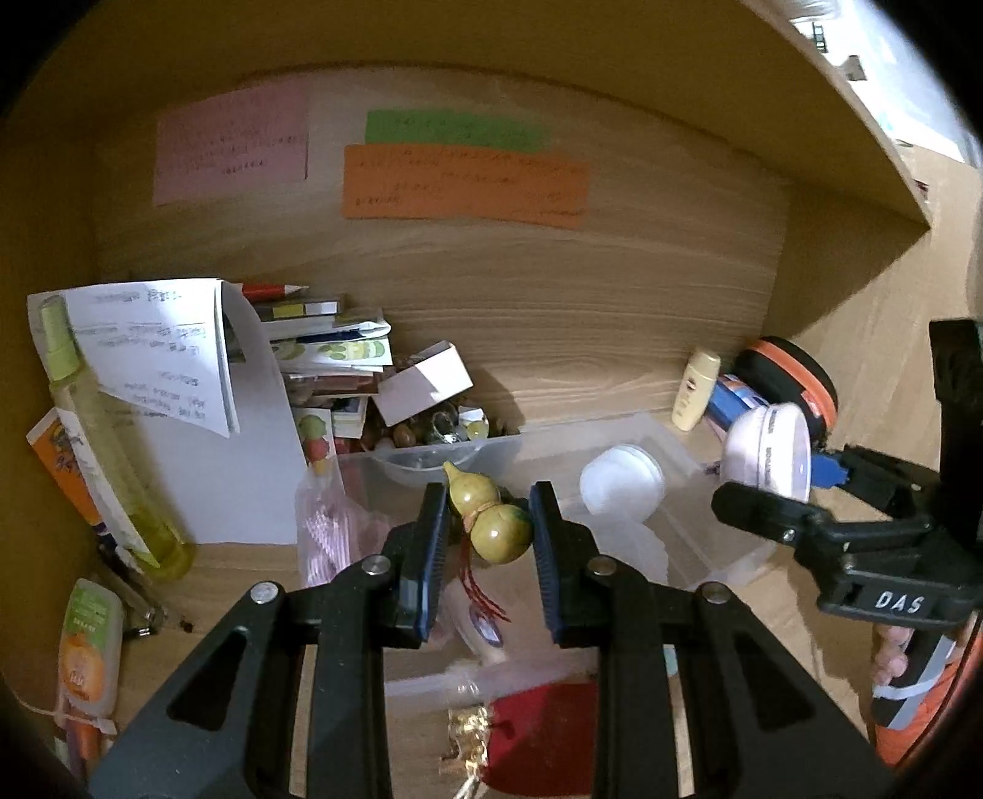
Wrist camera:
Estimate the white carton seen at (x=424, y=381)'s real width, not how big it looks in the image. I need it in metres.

Somewhere near 0.034 metres.

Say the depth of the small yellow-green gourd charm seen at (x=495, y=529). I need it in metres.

Looks like 0.105 metres.

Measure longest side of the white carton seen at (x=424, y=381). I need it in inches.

Around 2.8 inches, longest side.

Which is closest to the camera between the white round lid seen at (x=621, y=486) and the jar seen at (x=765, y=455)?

It looks like the jar is nearer.

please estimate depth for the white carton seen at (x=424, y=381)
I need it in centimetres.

About 27.5 centimetres.

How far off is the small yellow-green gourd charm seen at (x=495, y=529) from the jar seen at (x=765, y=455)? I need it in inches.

It's about 4.4 inches.

